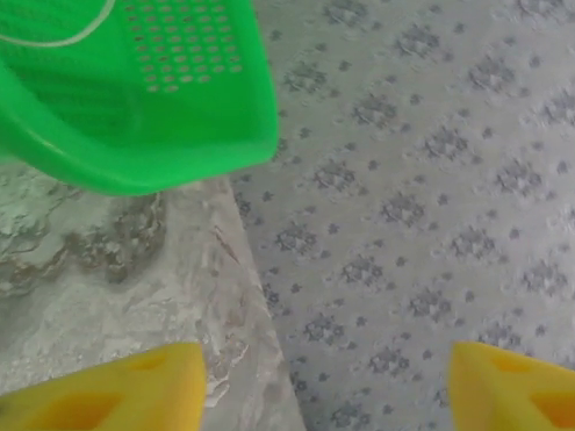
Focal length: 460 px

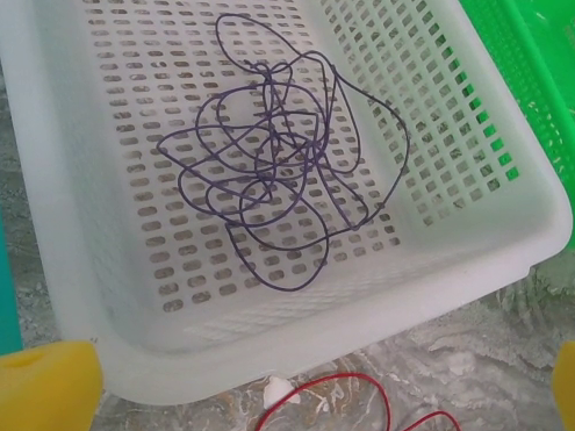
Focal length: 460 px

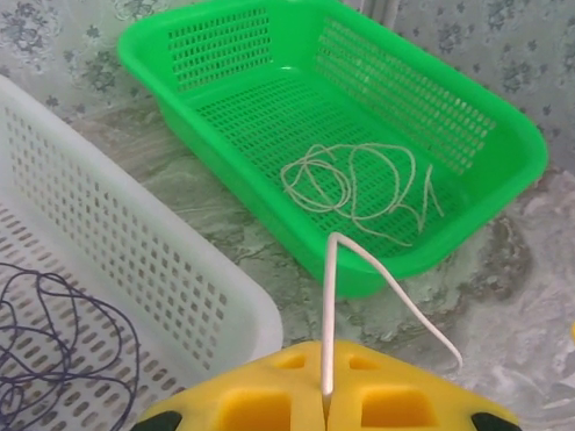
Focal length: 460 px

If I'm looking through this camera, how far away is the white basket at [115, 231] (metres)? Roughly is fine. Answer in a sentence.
The white basket at [115, 231] sits 0.33 meters from the camera.

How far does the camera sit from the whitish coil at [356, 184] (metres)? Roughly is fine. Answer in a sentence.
The whitish coil at [356, 184] lies at roughly 0.46 meters from the camera.

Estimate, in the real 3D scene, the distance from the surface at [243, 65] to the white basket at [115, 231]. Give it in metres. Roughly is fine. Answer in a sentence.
The estimated distance from the white basket at [115, 231] to the surface at [243, 65] is 0.30 meters.

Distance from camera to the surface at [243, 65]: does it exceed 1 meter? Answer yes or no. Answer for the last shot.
no

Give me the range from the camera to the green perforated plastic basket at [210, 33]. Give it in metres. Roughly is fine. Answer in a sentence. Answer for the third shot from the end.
The camera sees the green perforated plastic basket at [210, 33] at a depth of 0.32 meters.

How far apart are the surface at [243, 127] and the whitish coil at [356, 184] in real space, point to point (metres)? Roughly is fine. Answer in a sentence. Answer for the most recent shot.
The actual distance between the surface at [243, 127] and the whitish coil at [356, 184] is close to 0.14 meters.

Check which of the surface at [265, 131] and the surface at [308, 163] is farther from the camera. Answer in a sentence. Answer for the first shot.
Out of the surface at [265, 131] and the surface at [308, 163], the one further from the camera is the surface at [308, 163].

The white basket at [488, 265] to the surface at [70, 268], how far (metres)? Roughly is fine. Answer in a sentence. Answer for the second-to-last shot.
The distance separating the white basket at [488, 265] and the surface at [70, 268] is roughly 0.18 meters.

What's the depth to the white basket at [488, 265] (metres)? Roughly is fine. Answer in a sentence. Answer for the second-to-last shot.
The camera is separated from the white basket at [488, 265] by 0.21 meters.

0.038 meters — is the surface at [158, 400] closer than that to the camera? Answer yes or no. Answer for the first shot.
no

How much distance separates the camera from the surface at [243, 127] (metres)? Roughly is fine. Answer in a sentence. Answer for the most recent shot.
From the lens, the surface at [243, 127] is about 0.51 meters away.

